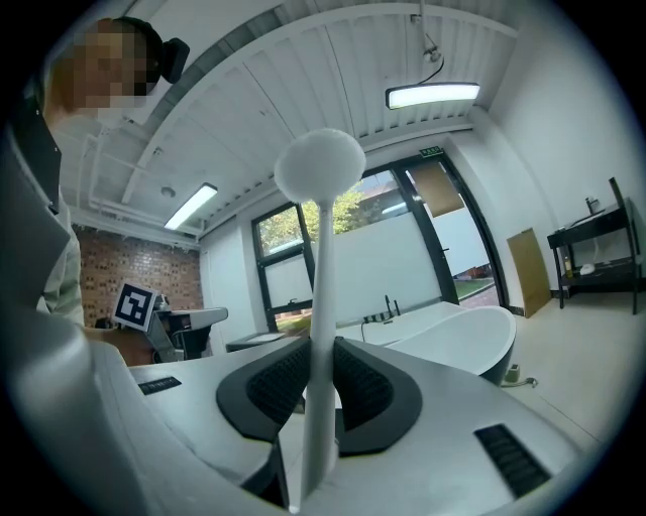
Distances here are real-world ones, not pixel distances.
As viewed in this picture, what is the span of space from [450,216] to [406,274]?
4.550 ft

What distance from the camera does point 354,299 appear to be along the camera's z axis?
248.8 centimetres

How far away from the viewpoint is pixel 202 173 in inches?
81.12

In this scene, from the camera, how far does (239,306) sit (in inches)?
108.27

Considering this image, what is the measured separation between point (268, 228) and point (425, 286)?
321.3cm

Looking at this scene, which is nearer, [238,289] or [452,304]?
[452,304]

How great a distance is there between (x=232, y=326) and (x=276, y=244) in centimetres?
194.6

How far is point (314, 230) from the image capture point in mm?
2902

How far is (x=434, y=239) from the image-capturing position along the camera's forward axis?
2.233 metres

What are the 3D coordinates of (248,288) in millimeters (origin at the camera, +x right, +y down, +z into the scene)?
(-1381, 644, 2753)

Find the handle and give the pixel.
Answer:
(322, 332)

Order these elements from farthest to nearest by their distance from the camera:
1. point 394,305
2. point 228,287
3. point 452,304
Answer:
point 228,287 → point 394,305 → point 452,304

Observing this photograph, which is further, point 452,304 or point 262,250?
point 262,250

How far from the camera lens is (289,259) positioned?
9.707 feet

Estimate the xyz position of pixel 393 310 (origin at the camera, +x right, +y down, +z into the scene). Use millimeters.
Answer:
(1144, 879, 2205)

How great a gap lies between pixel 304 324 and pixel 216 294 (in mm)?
2115

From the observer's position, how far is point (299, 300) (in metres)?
2.760

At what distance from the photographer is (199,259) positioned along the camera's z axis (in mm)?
3460
